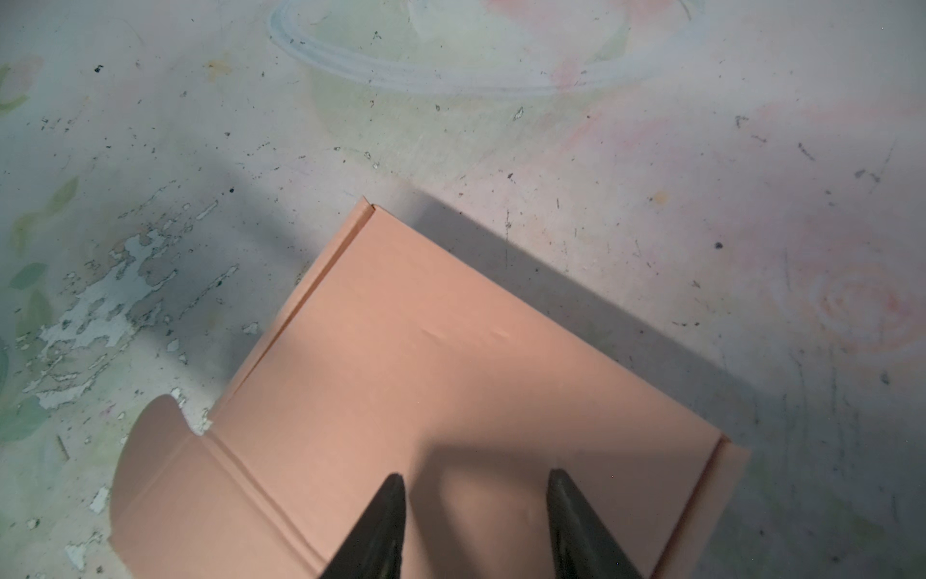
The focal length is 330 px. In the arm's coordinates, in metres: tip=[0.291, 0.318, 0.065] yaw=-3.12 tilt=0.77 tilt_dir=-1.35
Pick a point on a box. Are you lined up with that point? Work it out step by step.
Box: at (406, 370)
Going straight down, the gripper lands at: (470, 485)
Gap right in the image ~ -0.022 m
Gap up in the image ~ 0.032 m
Image right, in the arm's axes = (cos(yaw), sin(yaw)) = (cos(-3.12), sin(-3.12)) = (-1.000, -0.022)
Image up, in the arm's axes = (-sin(yaw), cos(yaw)) = (0.022, -1.000)
Move = gap right * image right + gap up * image up = -0.022 * (-1.000, -0.022) + 0.032 * (0.022, -1.000) = (0.023, -0.032) m
New position = tip + move = (0.291, 0.318) + (0.023, -0.032) = (0.314, 0.286) m
Distance to move = sqrt(0.023**2 + (-0.032)**2) = 0.039 m
Lined up (within 0.02 m)? 0.039 >= 0.02, so no
